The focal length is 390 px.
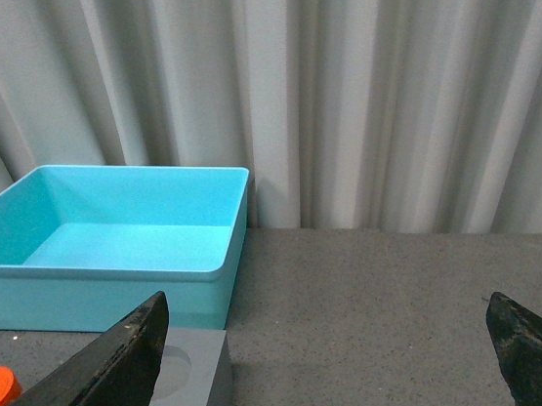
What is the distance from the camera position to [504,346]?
0.088 meters

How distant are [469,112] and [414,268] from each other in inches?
9.50

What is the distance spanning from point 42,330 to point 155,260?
0.533 feet

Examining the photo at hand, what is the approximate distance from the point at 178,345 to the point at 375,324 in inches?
9.21

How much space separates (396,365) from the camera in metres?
0.395

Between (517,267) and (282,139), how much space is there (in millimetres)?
381

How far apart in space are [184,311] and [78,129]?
336 mm

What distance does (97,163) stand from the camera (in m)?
0.611

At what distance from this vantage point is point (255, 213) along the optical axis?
2.103ft

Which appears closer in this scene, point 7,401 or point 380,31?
point 7,401

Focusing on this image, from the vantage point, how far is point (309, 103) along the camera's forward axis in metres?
0.564

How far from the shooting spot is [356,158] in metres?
0.571

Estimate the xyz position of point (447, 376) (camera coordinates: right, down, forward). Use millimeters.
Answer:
(180, 177, 382)

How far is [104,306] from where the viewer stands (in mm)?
413

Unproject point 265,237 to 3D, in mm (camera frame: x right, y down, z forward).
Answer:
(-9, 54, 609)

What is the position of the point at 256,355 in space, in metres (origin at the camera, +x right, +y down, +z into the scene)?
(-0.016, 0.164, 0.412)

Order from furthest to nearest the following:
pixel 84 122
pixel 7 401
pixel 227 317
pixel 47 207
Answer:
pixel 47 207
pixel 84 122
pixel 227 317
pixel 7 401

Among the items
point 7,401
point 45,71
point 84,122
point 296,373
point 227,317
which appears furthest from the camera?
point 84,122

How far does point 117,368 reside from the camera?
0.244ft

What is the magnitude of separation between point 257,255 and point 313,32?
31.7cm

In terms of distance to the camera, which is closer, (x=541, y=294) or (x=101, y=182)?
(x=541, y=294)

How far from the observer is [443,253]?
0.565 m
